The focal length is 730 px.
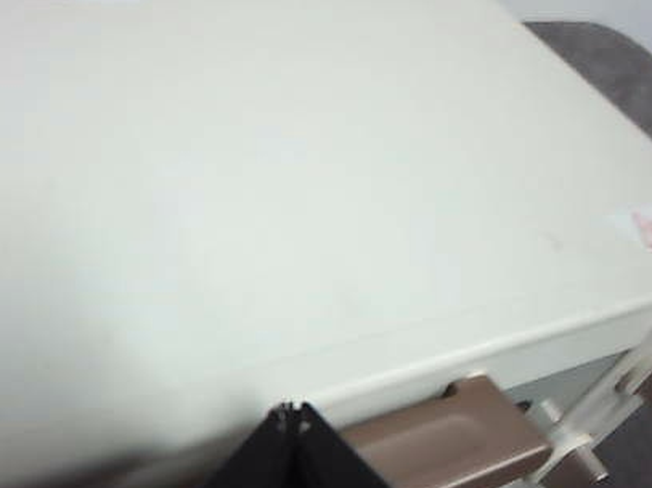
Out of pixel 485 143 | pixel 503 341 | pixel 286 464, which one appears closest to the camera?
pixel 286 464

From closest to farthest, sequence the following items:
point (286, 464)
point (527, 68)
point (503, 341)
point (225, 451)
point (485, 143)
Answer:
1. point (286, 464)
2. point (225, 451)
3. point (503, 341)
4. point (485, 143)
5. point (527, 68)

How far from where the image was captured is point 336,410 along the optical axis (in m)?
0.167

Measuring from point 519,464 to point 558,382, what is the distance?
0.229 feet

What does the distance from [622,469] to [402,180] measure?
0.953ft

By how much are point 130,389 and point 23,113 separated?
0.302 ft

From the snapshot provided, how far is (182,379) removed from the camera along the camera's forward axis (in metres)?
0.152

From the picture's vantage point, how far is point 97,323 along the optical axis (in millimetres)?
156

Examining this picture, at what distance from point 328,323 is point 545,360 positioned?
7.9cm

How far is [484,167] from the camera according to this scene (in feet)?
0.813

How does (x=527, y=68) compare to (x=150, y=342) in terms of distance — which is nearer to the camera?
(x=150, y=342)

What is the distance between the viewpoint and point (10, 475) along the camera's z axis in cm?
12.8

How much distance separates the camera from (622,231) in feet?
0.798

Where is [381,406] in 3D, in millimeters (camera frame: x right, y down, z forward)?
(14, 40, 179)

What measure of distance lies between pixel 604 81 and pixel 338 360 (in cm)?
75.1

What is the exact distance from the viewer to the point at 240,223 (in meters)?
0.192

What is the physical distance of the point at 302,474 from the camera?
105 mm

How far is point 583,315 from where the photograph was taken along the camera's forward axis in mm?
210

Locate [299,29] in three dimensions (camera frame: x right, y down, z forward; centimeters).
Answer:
(-1.0, -8.0, 27.8)

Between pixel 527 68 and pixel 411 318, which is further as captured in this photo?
pixel 527 68

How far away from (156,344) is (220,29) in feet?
0.467

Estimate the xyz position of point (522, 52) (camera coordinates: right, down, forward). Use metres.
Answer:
(0.084, -0.082, 0.323)
